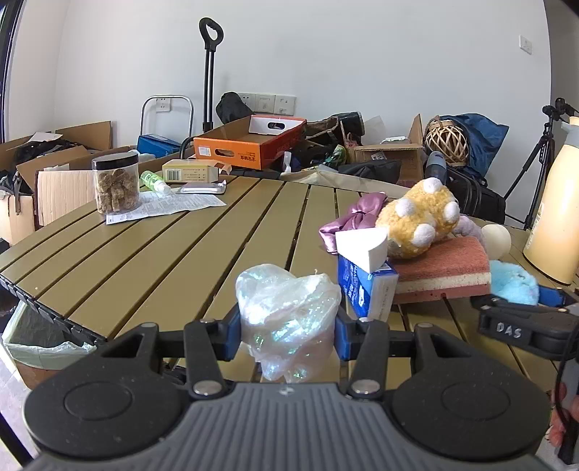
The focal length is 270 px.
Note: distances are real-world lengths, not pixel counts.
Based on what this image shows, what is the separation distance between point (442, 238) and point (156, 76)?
1.400 meters

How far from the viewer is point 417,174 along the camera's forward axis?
29.08 inches

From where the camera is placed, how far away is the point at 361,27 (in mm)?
863

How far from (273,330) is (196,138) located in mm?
729

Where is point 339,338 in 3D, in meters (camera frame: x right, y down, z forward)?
(0.022, 0.041, 0.110)

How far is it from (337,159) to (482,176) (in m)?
0.668

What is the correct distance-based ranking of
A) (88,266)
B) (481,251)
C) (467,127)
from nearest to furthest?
(481,251), (88,266), (467,127)

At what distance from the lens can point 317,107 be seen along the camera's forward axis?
1.055 meters

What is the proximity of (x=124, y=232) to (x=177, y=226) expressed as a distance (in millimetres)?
79

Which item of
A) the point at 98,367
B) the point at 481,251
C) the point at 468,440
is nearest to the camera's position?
the point at 468,440

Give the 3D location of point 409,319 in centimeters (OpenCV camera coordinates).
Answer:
(11.3, 7.2, 23.0)

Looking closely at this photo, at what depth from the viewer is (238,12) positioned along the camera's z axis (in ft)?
2.893

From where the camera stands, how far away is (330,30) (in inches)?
35.02

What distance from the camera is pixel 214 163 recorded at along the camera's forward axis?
1.885 ft

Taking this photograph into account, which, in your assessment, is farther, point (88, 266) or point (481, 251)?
point (88, 266)

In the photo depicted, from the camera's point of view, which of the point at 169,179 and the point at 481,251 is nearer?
the point at 481,251

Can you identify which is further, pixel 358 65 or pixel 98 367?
pixel 358 65

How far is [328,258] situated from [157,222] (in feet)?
0.831

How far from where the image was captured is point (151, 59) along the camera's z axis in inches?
39.30

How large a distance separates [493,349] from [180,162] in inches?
25.52

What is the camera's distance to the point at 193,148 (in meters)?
0.765

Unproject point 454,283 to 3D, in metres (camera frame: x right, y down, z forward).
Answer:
(0.144, 0.036, 0.202)

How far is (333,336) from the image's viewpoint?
11.9cm
